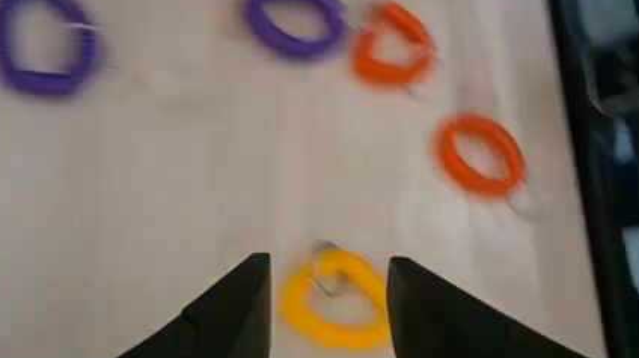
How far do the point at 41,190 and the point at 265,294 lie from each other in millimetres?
134

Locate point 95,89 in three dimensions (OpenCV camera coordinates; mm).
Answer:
(-94, -37, 197)

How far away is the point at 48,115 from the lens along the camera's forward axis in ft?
0.610

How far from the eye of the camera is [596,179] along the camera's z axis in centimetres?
32.2

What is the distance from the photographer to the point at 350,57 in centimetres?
26.3

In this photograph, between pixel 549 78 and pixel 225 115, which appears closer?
pixel 225 115

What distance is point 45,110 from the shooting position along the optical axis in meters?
0.186

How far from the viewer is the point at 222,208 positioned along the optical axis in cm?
20.8

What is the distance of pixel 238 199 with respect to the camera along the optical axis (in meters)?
0.213

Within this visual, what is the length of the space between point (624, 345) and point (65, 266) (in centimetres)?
30.5

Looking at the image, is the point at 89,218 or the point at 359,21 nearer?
the point at 89,218

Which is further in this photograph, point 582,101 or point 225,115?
point 582,101

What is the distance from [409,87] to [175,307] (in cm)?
17.1

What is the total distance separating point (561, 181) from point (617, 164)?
46 mm

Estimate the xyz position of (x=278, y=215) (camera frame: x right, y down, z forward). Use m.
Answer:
(-0.019, 0.017, 0.219)

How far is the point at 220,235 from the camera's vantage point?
0.671 ft

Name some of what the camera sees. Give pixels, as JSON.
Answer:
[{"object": "yellow-orange ring", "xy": [336, 307]}]

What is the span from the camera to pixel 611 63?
0.346m
